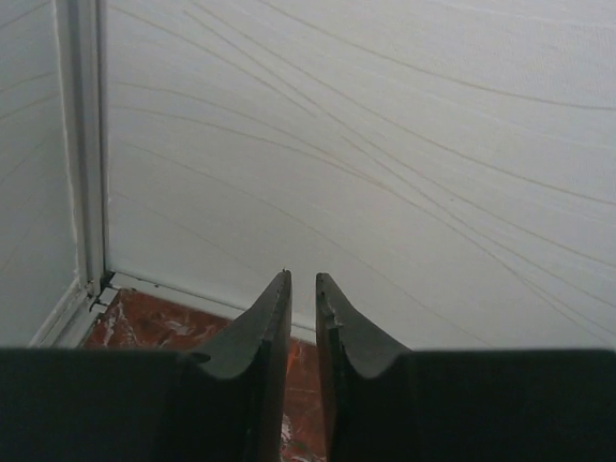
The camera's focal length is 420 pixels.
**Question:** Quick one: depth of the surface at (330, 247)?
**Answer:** 51.2 cm

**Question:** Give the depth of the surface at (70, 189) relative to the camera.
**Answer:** 46.7 cm

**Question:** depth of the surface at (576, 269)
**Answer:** 48.0 cm

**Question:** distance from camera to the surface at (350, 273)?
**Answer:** 53.7 cm

